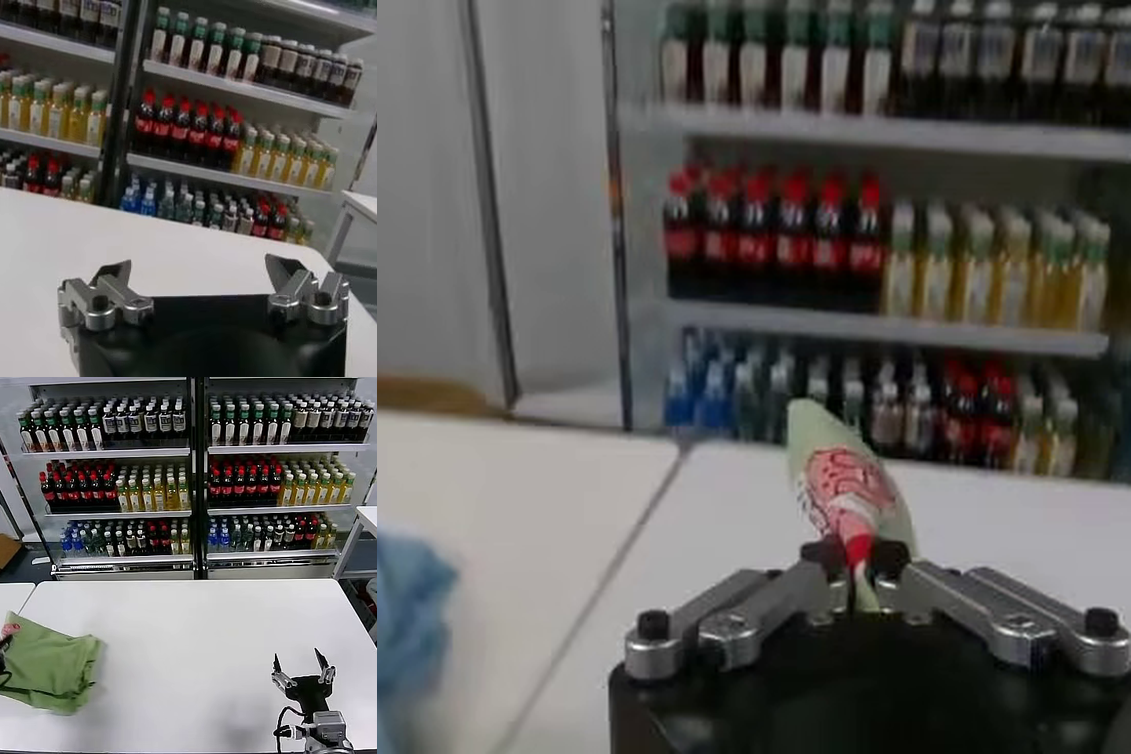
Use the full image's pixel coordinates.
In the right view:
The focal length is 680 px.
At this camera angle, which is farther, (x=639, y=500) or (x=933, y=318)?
(x=933, y=318)

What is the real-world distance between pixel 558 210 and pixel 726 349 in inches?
30.66

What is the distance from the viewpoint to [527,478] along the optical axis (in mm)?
601

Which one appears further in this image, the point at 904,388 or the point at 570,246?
the point at 570,246

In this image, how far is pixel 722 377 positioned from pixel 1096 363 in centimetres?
75.7

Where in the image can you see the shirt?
[841,476]

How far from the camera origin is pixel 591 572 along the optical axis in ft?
1.594

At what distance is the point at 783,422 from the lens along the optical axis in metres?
1.412

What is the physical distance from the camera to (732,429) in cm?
142.9

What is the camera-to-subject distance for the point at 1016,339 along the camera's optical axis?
125.1 cm

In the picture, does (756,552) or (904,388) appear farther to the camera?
(904,388)

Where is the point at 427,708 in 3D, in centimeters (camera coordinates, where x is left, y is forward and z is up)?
(17.7, 38.1, -18.1)

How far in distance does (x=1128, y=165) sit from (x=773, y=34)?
693 mm

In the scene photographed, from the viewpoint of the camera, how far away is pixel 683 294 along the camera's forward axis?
1.376 metres

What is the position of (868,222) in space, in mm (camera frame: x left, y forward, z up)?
(-216, 1265, 291)

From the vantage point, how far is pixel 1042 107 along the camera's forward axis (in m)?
1.176

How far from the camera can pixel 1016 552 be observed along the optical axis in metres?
0.510

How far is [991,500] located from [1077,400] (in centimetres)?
91.4
